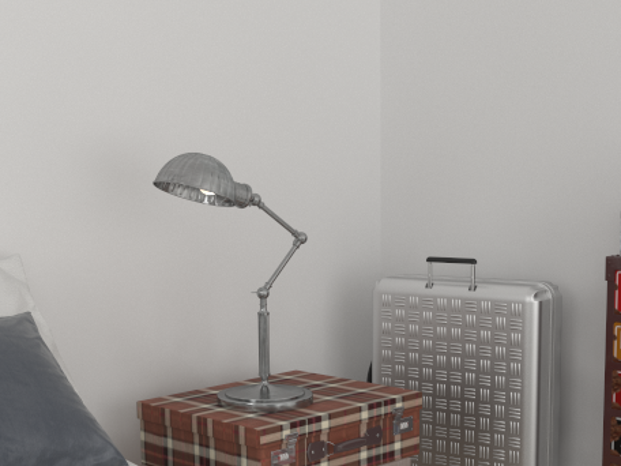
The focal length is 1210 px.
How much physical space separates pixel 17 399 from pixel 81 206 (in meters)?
0.99

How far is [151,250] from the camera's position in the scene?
366cm

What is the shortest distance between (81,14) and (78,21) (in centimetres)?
2

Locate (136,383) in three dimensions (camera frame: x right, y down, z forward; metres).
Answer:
(-0.53, 0.46, 3.64)

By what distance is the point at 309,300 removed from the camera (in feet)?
13.7

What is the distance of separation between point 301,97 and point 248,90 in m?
0.24

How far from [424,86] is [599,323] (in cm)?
102

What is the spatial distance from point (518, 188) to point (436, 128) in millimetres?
389

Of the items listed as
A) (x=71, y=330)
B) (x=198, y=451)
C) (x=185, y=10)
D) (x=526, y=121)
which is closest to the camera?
(x=198, y=451)

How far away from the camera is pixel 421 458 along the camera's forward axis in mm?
3946

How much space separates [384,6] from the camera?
4352 mm

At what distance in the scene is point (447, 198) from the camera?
4211mm

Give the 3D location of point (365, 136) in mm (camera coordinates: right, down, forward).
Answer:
(191, -335, 4342)

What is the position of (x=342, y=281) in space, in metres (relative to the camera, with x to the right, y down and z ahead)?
(0.11, 0.17, 4.29)

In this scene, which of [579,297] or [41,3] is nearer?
[41,3]

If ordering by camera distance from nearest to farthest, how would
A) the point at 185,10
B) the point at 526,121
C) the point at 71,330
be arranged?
the point at 71,330
the point at 185,10
the point at 526,121

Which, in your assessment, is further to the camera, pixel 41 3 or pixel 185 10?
pixel 185 10

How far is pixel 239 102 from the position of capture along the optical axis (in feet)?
12.8

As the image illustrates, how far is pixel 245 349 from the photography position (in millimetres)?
3966

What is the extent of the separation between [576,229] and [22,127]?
1.74 meters

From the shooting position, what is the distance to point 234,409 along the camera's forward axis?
10.7 ft

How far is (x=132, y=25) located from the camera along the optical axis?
3583mm

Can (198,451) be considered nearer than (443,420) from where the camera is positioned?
Yes
